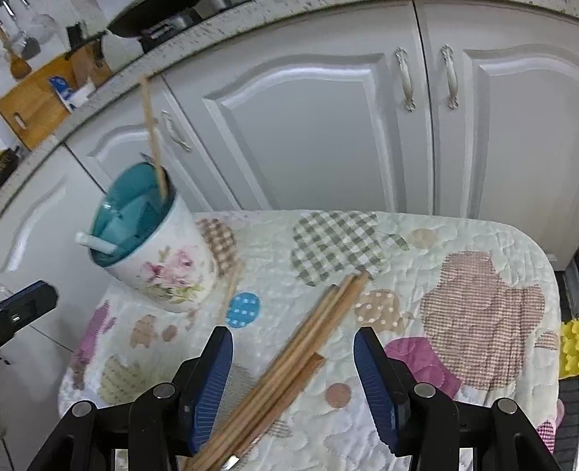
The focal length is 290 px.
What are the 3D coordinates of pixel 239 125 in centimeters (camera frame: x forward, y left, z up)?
(51.9, 9.4, 21.0)

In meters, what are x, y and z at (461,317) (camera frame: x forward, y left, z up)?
(0.209, -0.147, -0.067)

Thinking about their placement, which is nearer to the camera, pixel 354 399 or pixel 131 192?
pixel 354 399

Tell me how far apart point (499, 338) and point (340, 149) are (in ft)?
1.37

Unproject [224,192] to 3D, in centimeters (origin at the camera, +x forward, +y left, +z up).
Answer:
(67.8, 15.3, 10.4)

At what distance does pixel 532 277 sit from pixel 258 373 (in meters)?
0.27

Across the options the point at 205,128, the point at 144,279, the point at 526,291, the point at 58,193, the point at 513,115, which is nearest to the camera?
the point at 526,291

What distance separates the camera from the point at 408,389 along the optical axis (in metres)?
0.07

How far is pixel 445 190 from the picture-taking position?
513 millimetres

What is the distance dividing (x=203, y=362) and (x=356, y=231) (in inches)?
9.77

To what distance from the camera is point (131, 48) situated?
2.985ft

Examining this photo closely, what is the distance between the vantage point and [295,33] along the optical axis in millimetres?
359

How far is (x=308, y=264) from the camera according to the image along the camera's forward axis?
30.3 cm

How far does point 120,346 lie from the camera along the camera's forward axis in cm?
31.5

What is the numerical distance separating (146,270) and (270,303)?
127mm

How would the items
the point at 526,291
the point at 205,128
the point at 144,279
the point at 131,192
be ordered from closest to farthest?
the point at 526,291 < the point at 144,279 < the point at 131,192 < the point at 205,128

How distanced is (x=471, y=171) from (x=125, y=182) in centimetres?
55.9

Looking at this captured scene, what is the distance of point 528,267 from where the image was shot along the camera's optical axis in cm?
20.8

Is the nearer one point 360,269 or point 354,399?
point 354,399

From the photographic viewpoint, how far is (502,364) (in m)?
0.17

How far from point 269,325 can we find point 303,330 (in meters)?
0.04

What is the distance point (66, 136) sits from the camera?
606 mm

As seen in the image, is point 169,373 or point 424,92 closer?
point 169,373
